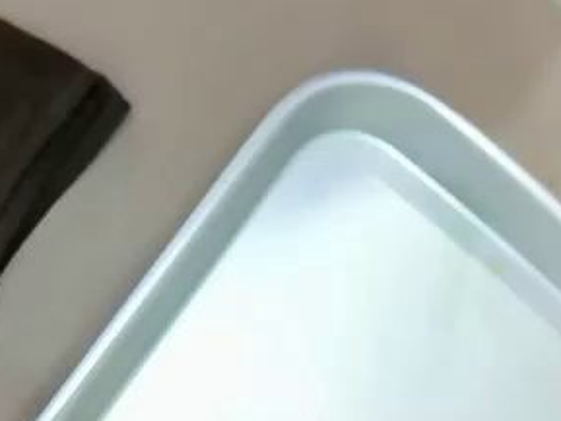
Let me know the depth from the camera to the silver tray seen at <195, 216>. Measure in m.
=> 0.230 m.
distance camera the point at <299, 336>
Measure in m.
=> 0.255 m.
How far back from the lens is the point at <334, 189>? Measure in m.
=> 0.273 m.
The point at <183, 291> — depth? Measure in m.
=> 0.241 m.
